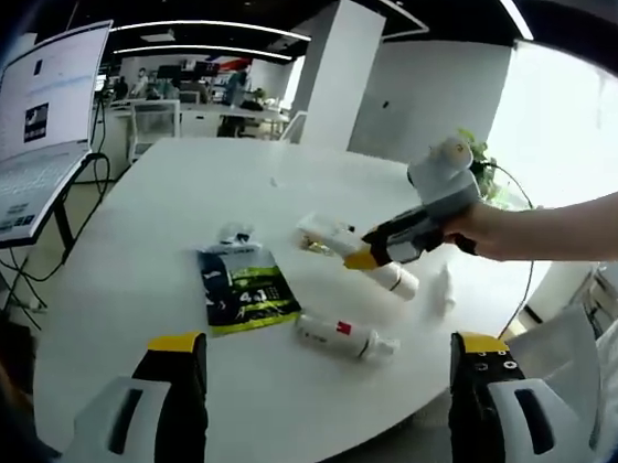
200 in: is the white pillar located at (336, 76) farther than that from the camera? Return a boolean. False
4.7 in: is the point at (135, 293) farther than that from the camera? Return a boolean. True
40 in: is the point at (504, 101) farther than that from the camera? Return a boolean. True
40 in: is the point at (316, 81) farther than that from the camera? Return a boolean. True
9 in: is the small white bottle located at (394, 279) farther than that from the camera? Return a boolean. True
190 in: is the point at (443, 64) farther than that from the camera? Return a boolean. False
